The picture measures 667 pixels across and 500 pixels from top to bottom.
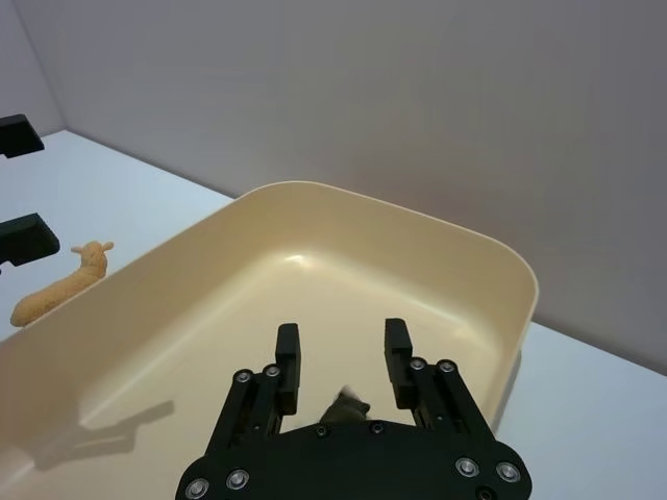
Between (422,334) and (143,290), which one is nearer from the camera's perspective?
(143,290)

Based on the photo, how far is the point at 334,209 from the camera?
1.207 ft

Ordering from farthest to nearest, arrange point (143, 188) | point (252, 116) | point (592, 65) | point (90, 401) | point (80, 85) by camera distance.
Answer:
point (80, 85) → point (143, 188) → point (252, 116) → point (90, 401) → point (592, 65)

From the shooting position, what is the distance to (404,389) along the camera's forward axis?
0.14 m

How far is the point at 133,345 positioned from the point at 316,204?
0.19 m

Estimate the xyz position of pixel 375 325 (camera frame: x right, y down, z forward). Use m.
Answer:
(0.036, 0.062, 0.339)

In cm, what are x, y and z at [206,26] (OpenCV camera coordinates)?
(-11.6, -20.8, 37.7)

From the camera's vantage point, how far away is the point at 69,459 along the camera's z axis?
0.844ft

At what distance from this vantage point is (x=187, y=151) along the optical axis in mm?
513

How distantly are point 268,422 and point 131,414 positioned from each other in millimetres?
205

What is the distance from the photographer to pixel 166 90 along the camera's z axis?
46.8 cm

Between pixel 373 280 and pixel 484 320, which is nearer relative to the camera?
pixel 484 320

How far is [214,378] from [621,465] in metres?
0.27

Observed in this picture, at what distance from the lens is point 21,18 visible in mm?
563

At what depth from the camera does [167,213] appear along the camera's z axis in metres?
0.49

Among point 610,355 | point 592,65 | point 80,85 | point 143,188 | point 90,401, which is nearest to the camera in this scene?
point 592,65

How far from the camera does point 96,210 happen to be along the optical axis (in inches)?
19.46

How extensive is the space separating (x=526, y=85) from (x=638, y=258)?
0.454 ft

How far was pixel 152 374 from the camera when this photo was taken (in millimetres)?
306

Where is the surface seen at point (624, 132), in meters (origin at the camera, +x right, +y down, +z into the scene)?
(0.170, -0.069, 0.236)

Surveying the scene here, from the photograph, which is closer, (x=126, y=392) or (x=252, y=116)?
(x=126, y=392)

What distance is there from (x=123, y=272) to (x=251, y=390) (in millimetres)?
190

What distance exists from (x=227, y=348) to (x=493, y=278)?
0.693 ft
